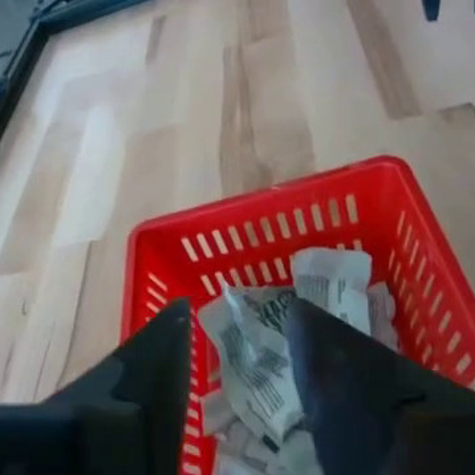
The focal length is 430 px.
[INFO] fingertips to the packet at column 254, row 364: Right: 0.009 metres, down: 0.041 metres, forward: 0.037 metres.
[INFO] finger-to-bin at column 437, row 276 gap: 0.069 metres.
